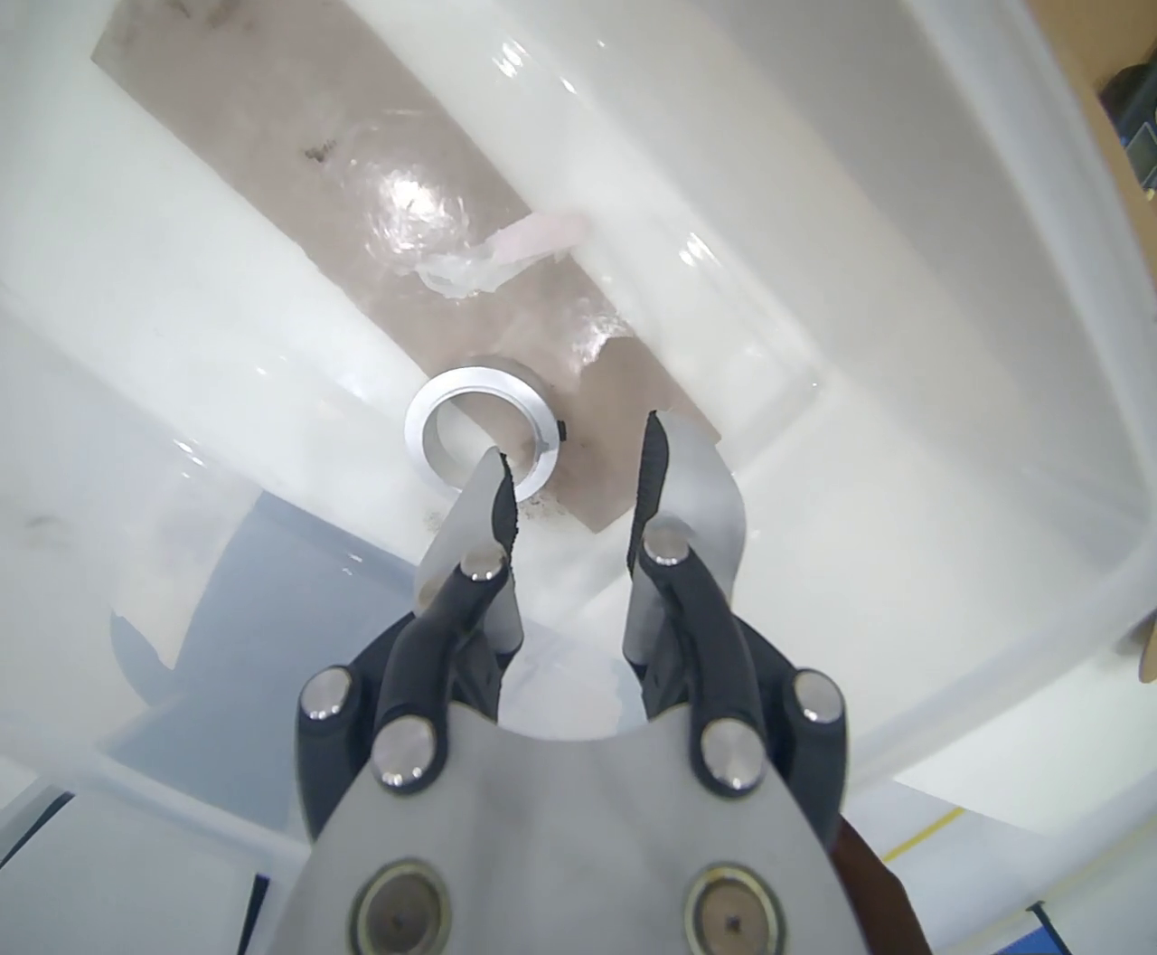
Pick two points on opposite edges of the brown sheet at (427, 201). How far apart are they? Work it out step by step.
Real size ≈ 5.7 cm
Edges: (340, 288), (479, 150)
Size in the image = √((479 − 340)² + (288 − 150)²) = 196 px
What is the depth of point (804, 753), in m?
0.06
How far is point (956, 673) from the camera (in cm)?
21.9
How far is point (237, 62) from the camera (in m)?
0.10
